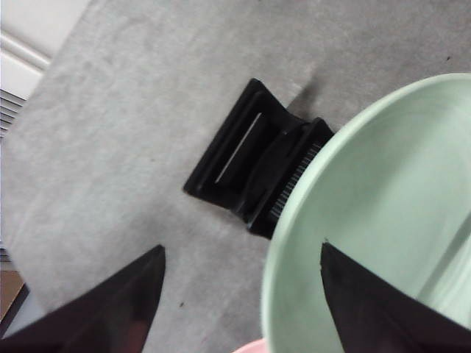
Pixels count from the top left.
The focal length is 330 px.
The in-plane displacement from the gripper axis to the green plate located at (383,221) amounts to 8.3 centimetres right and 2.5 centimetres down.
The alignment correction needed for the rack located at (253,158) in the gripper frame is 1.1 centimetres right and 2.9 centimetres down.
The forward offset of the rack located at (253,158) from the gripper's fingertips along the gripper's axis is 20.3 centimetres.
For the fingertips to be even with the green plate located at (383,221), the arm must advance 7.0 centimetres.
